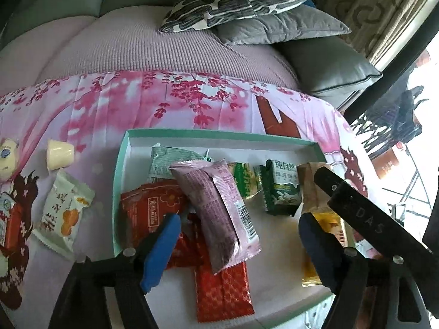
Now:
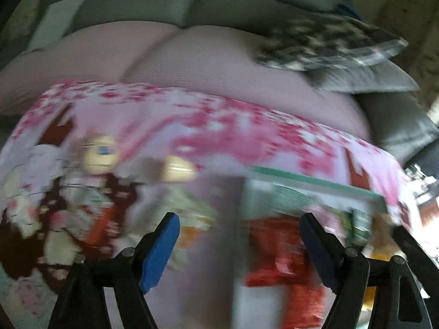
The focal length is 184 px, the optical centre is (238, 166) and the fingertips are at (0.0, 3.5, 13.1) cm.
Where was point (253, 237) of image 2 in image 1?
[123, 211]
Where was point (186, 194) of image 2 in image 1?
[68, 177]
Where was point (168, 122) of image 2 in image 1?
[60, 110]
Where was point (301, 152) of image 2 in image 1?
[197, 107]
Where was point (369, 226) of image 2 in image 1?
[295, 178]
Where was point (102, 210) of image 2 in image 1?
[9, 212]
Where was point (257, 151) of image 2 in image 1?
[142, 116]
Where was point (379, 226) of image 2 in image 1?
[309, 177]
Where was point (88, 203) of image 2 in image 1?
[2, 208]
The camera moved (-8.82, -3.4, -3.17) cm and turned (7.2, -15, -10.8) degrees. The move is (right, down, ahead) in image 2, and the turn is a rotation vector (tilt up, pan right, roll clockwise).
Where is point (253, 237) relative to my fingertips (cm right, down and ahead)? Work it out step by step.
In image 1: (123, 211)
Lens distortion: too large to triangulate
Estimated depth ≈ 19.5 cm
Right of the camera ≈ 1.7 cm
Down from the camera ≈ 7.9 cm
Offset = (right, down, depth) - fingertips = (1.7, 7.9, 19.5) - (0.0, 3.5, 13.1) = (1.7, 4.4, 6.4) cm
Is that point where the fingertips would close? no
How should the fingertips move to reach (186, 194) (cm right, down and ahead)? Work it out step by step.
In image 1: (68, 177)
Lens distortion: too large to triangulate
Estimated depth ≈ 21.9 cm
Right of the camera = (x - centre x) × depth / focal length = (186 - 238) × 21.9 / 184 = -6.2 cm
Down from the camera = (y - centre y) × depth / focal length = (194 - 166) × 21.9 / 184 = 3.3 cm
Offset = (right, down, depth) - fingertips = (-6.2, 3.3, 21.9) - (0.0, 3.5, 13.1) = (-6.2, -0.2, 8.8) cm
Is that point where the fingertips would close? no
